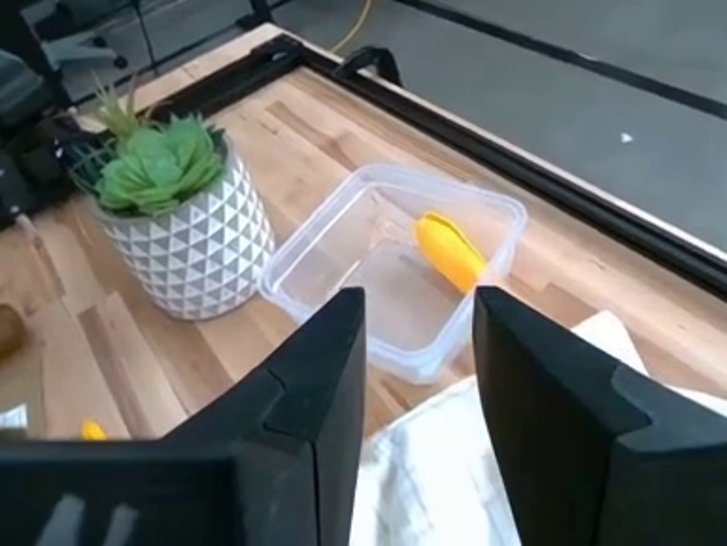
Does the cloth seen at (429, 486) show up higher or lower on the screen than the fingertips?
lower
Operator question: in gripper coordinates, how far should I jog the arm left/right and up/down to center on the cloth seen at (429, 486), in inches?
right by 1.0, down by 9.0
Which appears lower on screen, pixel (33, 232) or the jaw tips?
the jaw tips
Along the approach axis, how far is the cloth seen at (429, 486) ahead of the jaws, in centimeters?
18.7
